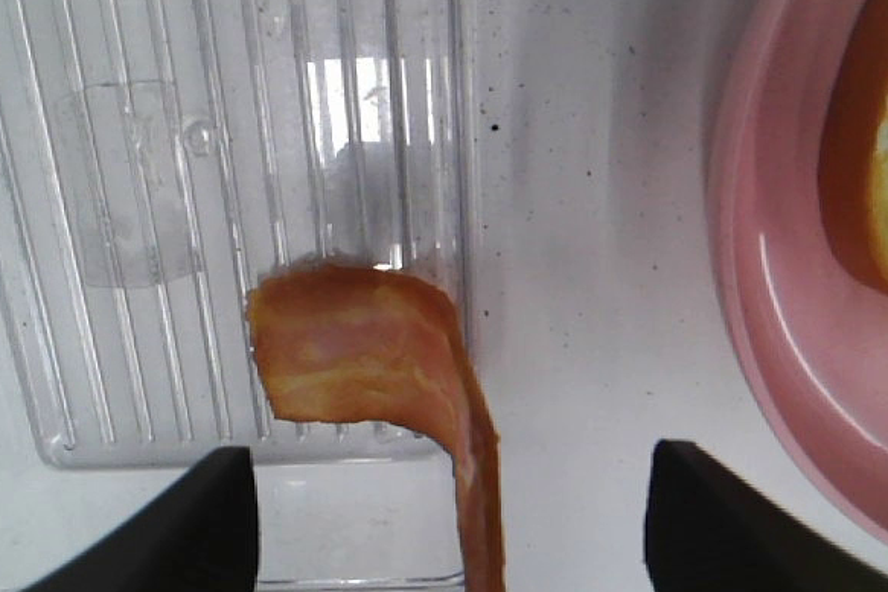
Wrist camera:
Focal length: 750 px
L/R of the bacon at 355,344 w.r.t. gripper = left
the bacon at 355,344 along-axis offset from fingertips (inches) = 3
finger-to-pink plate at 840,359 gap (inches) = 5
